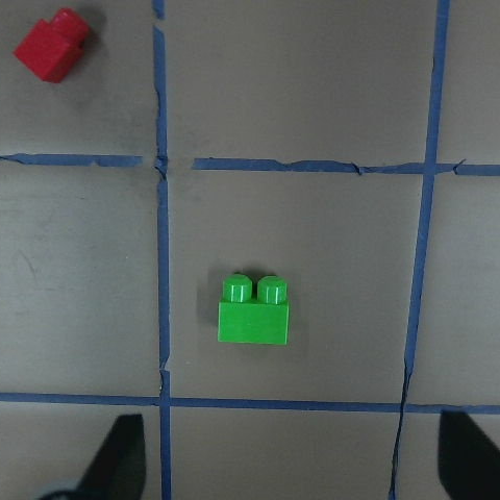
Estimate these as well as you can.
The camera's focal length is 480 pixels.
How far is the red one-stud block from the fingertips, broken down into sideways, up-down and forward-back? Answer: 17.6cm left, then 19.5cm up, then 24.3cm forward
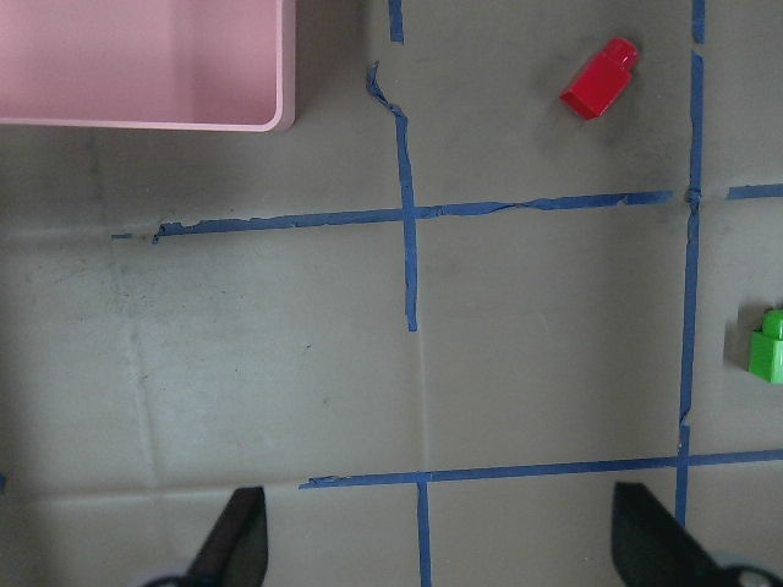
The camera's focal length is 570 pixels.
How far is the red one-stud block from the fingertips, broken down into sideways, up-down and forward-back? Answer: 14.6cm right, then 19.7cm up, then 28.4cm forward
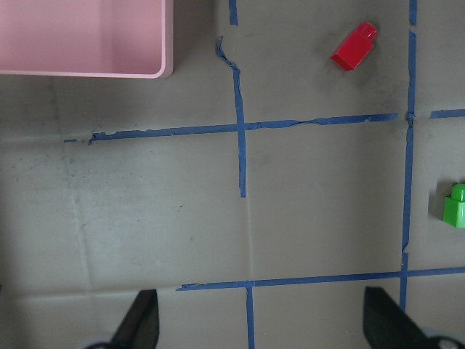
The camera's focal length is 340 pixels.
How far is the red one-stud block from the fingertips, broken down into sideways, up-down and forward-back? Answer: 14.4cm right, then 19.7cm up, then 28.4cm forward
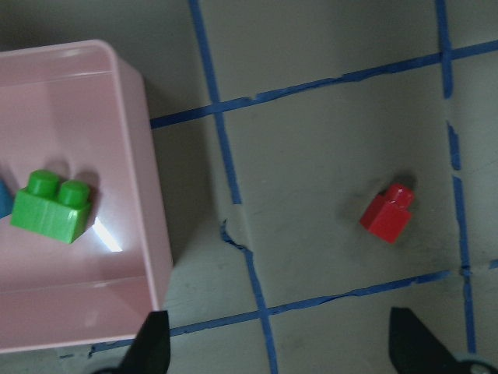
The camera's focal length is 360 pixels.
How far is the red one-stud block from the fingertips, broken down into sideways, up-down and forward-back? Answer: 12.6cm right, then 0.9cm up, then 21.0cm forward
